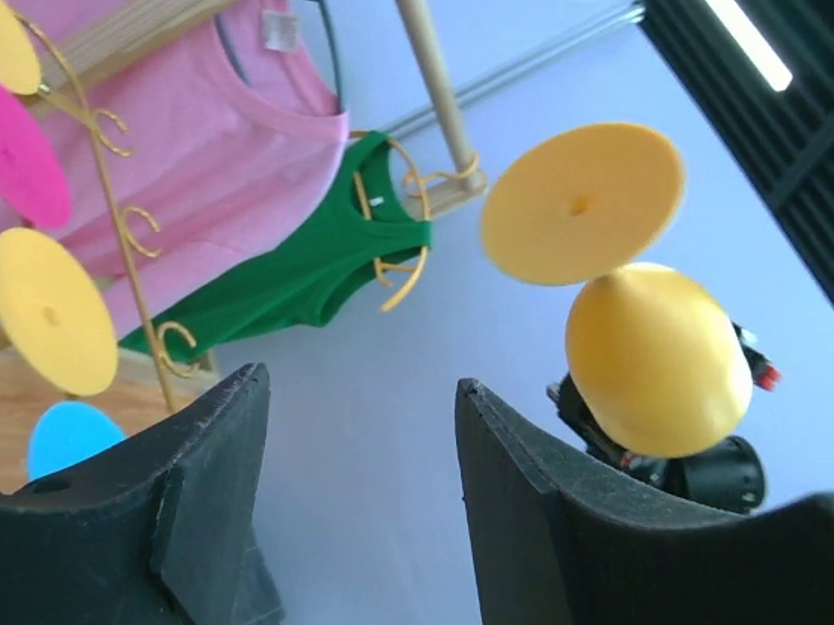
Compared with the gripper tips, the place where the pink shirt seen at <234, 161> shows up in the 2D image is higher.
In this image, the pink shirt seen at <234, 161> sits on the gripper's left.
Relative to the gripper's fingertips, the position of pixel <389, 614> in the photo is lower.
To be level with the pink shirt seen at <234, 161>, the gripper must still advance 349 mm.
